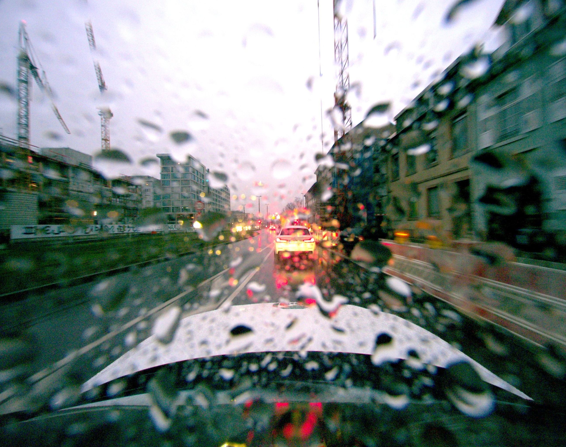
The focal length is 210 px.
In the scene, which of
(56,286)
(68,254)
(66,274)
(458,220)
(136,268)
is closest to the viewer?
(56,286)

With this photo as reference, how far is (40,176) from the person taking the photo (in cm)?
4030

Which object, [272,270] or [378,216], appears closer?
[272,270]

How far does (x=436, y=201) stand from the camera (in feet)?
47.1

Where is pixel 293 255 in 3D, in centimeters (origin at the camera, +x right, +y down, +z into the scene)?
(26, 130, 835)

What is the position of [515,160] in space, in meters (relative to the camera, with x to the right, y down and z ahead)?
(10.13, -2.70, 9.40)

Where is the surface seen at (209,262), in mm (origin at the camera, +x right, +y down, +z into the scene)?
(-4761, 2458, 12958)

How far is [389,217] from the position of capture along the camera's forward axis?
20.2m

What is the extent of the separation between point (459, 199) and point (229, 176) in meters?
14.1

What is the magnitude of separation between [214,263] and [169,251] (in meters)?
2.66

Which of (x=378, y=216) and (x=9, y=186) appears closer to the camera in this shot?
(x=378, y=216)

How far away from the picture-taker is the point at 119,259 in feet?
30.6

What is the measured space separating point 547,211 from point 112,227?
64.1m

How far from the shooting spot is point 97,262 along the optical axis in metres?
8.88

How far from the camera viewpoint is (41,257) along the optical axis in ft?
43.5

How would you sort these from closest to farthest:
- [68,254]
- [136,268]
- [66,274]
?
1. [66,274]
2. [136,268]
3. [68,254]

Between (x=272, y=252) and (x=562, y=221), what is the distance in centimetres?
1091

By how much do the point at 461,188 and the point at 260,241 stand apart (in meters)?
12.7

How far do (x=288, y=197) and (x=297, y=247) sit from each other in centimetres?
6890

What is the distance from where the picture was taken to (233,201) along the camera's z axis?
13647 mm

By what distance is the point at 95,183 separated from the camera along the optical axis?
52618 millimetres

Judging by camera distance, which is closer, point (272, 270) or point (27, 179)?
point (272, 270)

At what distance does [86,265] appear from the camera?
7982mm
